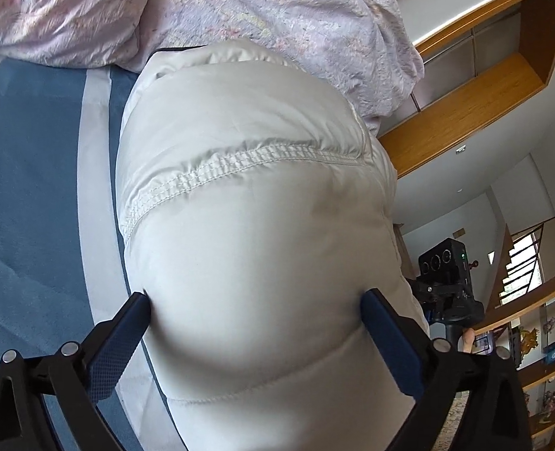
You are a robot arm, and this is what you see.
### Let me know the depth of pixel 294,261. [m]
0.100 m

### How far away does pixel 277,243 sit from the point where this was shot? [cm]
10.0 cm

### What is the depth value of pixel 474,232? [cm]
355.8 cm

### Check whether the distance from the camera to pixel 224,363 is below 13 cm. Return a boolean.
True

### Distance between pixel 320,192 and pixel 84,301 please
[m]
0.150 m

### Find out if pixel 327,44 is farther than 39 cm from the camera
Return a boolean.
False

